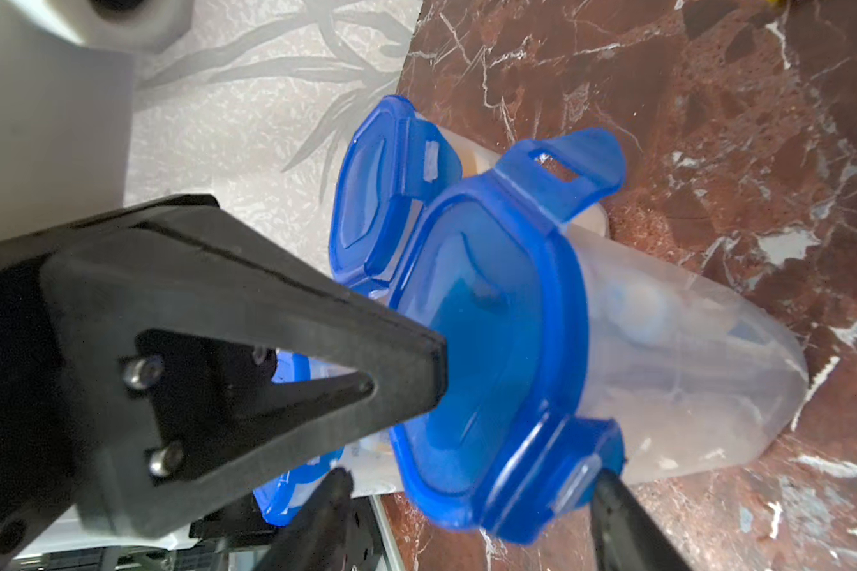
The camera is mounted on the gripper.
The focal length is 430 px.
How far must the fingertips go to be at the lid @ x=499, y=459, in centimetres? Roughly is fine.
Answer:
Estimated at 1 centimeter.
